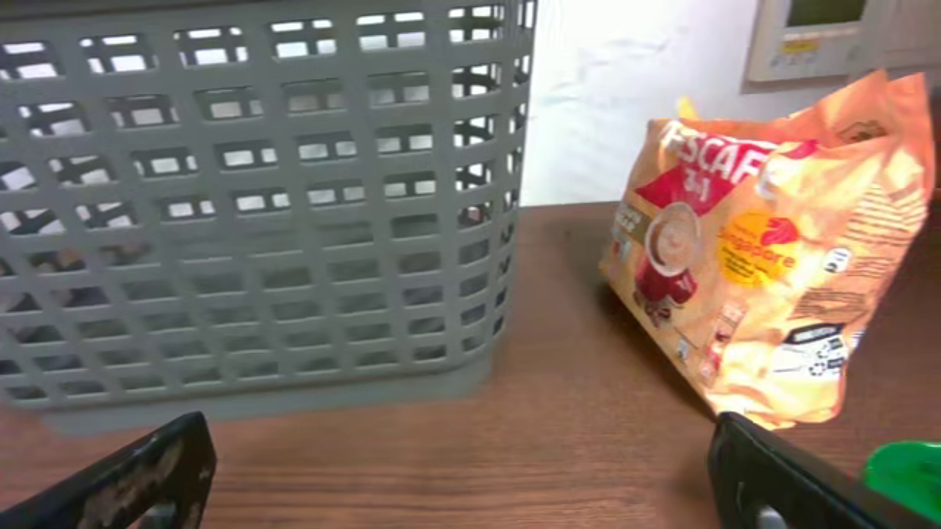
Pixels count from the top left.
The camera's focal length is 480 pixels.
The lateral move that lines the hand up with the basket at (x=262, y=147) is 9.4 cm left.
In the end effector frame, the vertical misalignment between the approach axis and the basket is 2.9 cm up.
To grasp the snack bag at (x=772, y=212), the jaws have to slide right.
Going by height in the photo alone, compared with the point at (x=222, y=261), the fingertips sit lower.
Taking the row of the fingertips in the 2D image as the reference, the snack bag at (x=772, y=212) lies above it.
